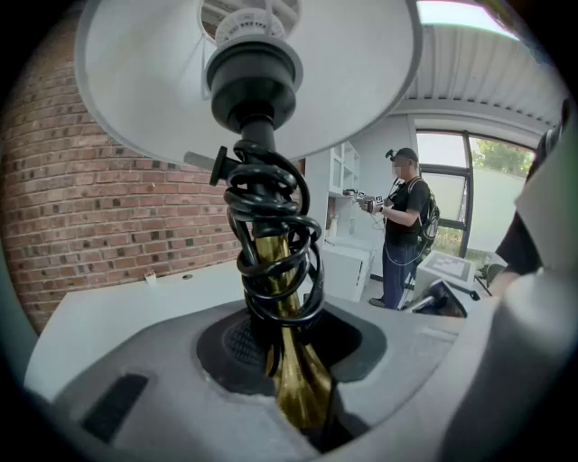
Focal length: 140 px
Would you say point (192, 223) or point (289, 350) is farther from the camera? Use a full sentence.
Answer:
Comparing how far point (192, 223) and point (289, 350) are from the camera, the farther is point (192, 223).
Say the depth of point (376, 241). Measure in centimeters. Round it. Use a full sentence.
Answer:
Seen from the camera, point (376, 241) lies at a depth of 186 centimeters.
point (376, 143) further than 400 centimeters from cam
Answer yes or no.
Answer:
No.
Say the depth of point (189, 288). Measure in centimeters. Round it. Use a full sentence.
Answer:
Seen from the camera, point (189, 288) lies at a depth of 53 centimeters.
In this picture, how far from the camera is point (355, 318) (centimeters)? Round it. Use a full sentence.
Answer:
In this image, the depth of point (355, 318) is roughly 6 centimeters.
